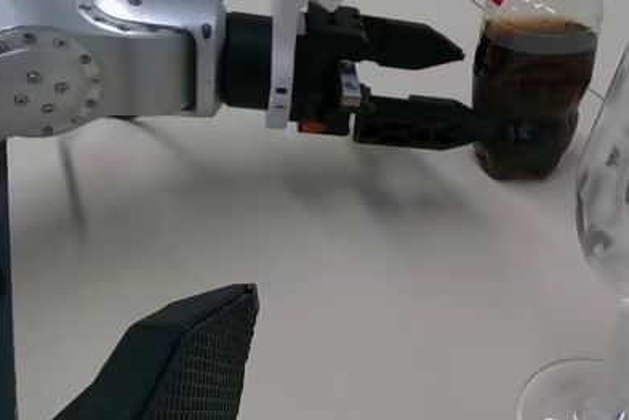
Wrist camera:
After a top-bottom mirror of this image, would the drink sit in the left or right half?
=> right
Hit the bottle located at x=544, y=7 from its left side, as seen in the image: would it move toward the picture's middle?
=> no
If this photo were cropped to just its right half, would most of the drink survive the crop?
=> yes
